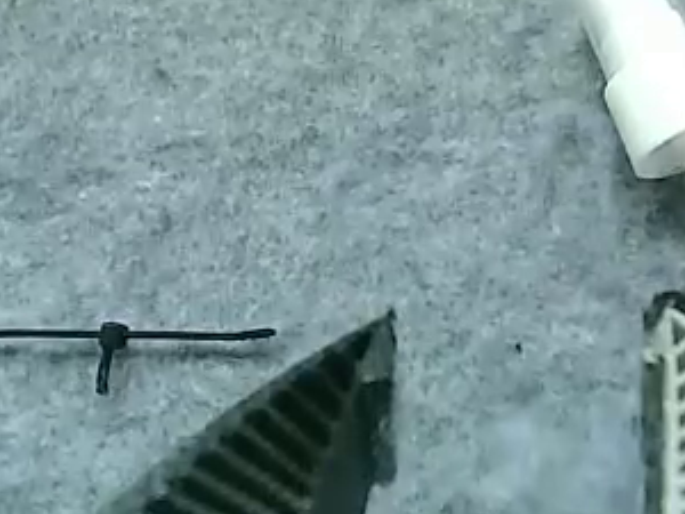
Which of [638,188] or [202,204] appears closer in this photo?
[638,188]

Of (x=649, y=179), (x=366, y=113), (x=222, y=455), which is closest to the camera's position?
(x=222, y=455)

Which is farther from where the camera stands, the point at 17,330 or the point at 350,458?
the point at 17,330

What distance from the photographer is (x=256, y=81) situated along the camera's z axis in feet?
0.733

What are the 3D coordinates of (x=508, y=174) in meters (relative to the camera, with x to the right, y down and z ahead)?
(0.032, -0.016, 0.200)

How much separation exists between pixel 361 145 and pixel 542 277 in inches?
1.86

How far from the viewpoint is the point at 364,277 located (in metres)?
0.204

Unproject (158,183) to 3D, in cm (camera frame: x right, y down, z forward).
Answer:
(-3.9, -1.6, 22.5)

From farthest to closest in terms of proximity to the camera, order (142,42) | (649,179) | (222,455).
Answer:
(142,42), (649,179), (222,455)

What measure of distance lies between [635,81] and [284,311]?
0.268ft

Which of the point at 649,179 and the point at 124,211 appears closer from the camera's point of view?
the point at 649,179

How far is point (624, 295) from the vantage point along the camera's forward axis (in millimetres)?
187

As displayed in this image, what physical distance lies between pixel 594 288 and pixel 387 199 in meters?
0.045

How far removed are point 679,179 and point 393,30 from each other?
0.223 feet

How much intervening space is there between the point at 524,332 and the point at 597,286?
0.053 feet

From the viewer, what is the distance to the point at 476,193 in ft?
0.660

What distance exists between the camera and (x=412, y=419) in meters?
0.194

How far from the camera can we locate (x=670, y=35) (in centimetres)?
17.9

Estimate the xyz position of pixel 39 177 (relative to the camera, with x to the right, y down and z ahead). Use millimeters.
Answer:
(-67, -18, 234)

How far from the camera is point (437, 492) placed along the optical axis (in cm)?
18.9

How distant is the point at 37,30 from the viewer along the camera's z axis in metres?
0.246

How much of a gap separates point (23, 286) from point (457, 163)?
9.7 cm

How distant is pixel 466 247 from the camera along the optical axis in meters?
0.199
